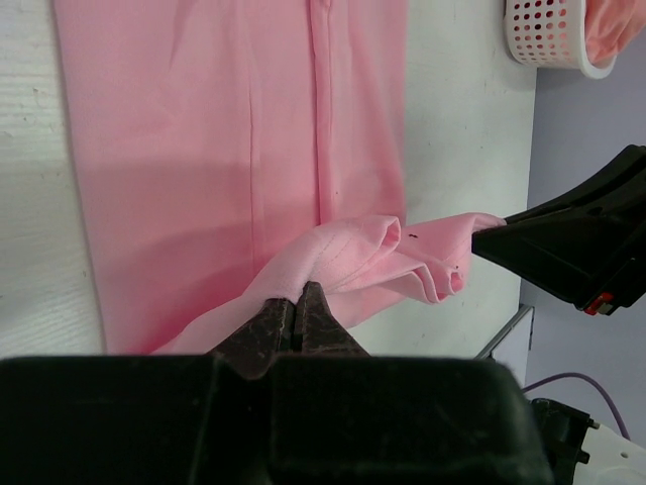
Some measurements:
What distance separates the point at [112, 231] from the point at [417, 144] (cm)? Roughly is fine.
I get 28 centimeters.
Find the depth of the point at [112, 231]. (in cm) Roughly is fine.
Somewhere near 19 centimeters.
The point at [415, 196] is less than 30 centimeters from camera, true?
no
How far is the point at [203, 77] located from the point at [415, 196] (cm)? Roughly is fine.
I'd say 24 centimeters.
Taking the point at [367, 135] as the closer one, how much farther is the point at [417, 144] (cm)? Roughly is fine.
My estimate is 6 centimeters.
